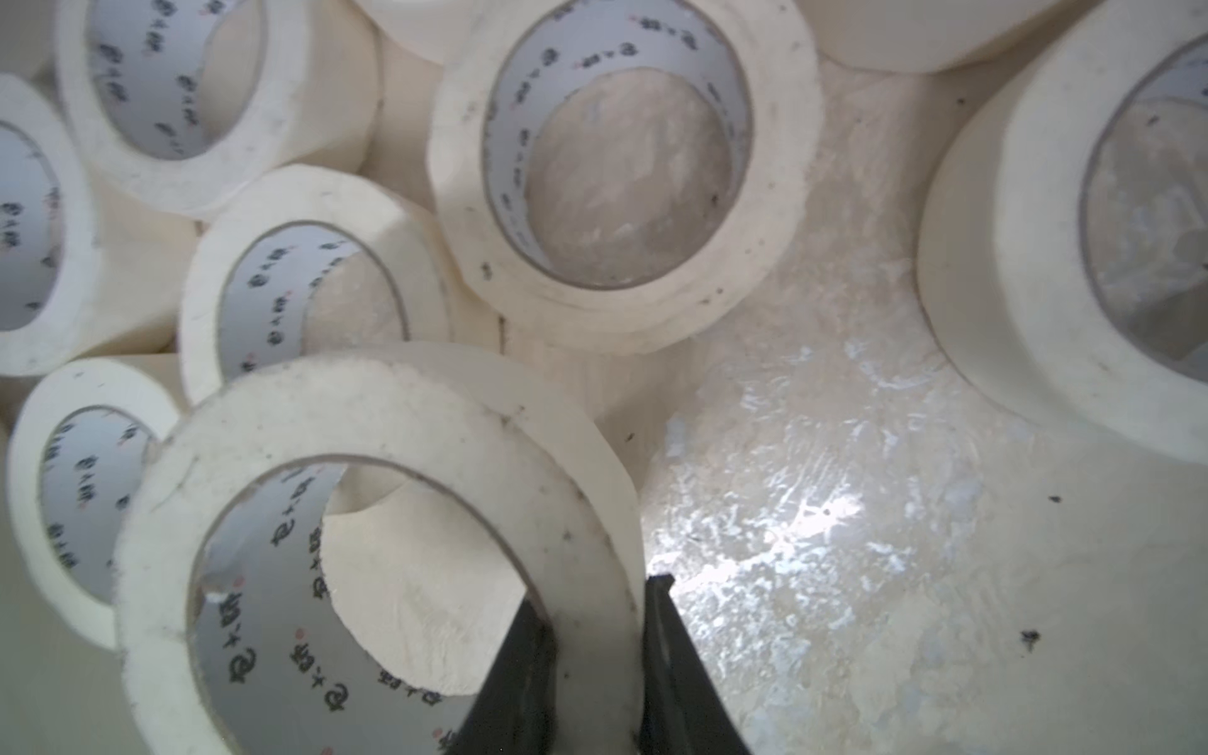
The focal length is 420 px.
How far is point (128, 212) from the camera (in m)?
0.174
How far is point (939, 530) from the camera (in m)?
0.148
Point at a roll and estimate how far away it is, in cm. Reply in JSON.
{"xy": [543, 45], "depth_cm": 13.3}
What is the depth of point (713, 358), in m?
0.159
